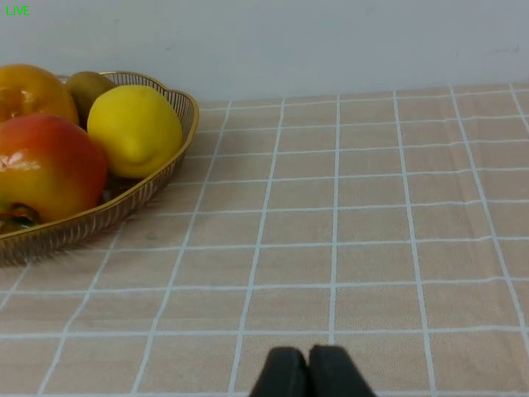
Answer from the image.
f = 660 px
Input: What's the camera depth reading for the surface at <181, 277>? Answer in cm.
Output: The surface at <181, 277> lies at roughly 39.4 centimeters from the camera.
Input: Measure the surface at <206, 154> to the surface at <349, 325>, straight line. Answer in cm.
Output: The straight-line distance between the surface at <206, 154> and the surface at <349, 325> is 22.5 centimeters.
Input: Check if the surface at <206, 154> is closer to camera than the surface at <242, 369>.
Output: No.
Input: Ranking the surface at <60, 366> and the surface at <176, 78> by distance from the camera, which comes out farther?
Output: Between the surface at <60, 366> and the surface at <176, 78>, the one lying at greater depth is the surface at <176, 78>.
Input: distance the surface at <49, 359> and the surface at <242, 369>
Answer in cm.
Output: In the real scene, the surface at <49, 359> and the surface at <242, 369> are separated by 10.3 centimeters, point to point.
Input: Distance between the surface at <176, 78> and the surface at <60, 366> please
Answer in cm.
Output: The distance of the surface at <176, 78> from the surface at <60, 366> is about 32.7 centimeters.
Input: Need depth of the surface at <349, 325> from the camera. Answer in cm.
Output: The surface at <349, 325> lies at roughly 34.4 centimeters from the camera.
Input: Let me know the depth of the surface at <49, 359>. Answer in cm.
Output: The scene depth at the surface at <49, 359> is 34.8 centimeters.
